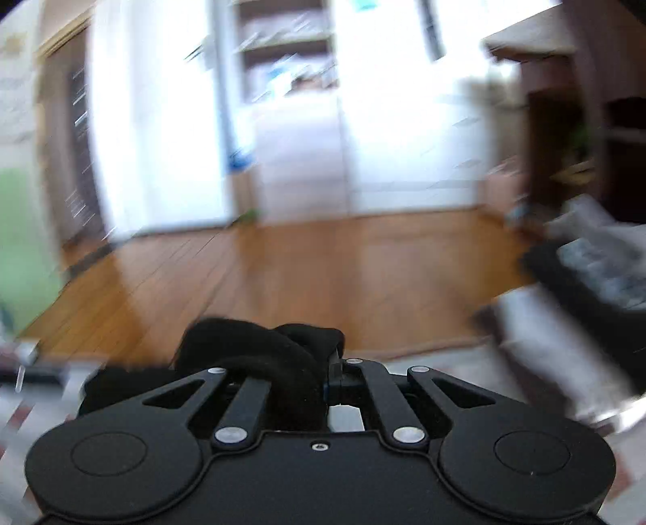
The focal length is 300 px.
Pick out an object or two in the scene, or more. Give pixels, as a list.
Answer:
- black garment (258, 347)

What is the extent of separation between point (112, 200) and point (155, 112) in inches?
25.06

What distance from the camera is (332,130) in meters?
1.173

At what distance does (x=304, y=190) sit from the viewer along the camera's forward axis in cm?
130.2

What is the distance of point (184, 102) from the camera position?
1236 millimetres

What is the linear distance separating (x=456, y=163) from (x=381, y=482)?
4.516 feet

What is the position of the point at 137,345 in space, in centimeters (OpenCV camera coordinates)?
(-38.8, 15.6, 55.6)

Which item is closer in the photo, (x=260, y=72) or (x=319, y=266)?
(x=319, y=266)

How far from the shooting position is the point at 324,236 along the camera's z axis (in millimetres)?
1026

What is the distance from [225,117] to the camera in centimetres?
129.0

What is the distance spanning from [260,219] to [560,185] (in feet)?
4.171

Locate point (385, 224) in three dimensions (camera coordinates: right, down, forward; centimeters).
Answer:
(26.3, -18.6, 108.3)

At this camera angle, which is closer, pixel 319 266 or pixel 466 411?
pixel 466 411

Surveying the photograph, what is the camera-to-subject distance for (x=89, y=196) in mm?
1785

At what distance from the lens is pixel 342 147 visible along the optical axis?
3.938 ft

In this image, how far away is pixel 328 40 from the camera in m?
1.036

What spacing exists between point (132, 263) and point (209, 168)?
2.058 feet

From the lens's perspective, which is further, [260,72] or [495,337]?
[260,72]
